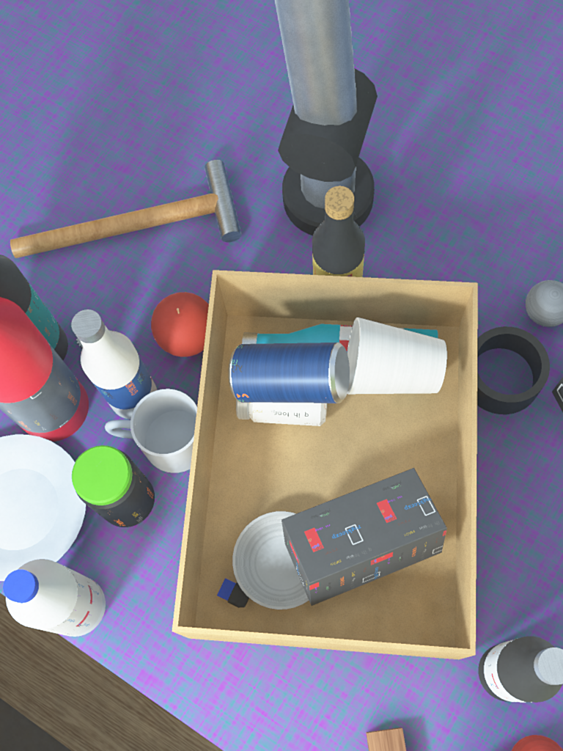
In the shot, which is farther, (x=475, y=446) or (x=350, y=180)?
(x=350, y=180)

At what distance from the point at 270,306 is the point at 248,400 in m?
0.16

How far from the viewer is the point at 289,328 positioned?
3.713 ft

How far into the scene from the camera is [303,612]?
1016 millimetres

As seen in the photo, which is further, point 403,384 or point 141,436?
point 141,436

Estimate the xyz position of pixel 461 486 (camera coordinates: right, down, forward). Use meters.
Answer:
(0.202, 0.125, 1.014)

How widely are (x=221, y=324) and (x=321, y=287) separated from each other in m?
0.14

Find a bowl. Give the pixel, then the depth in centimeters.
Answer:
[267, 564], 103.2 centimeters

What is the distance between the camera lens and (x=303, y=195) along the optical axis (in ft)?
3.80

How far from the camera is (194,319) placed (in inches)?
42.14

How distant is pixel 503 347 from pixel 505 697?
0.41 m

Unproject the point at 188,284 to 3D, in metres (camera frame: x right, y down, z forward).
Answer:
(-0.119, -0.118, 1.163)

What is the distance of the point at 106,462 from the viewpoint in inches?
37.29

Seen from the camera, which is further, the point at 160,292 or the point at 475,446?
the point at 160,292

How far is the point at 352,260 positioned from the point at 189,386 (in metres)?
0.26

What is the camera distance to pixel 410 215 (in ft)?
3.87

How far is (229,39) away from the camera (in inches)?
50.74

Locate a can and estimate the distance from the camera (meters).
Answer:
(289, 372), 0.963 meters

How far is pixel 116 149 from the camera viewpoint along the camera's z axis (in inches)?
48.67
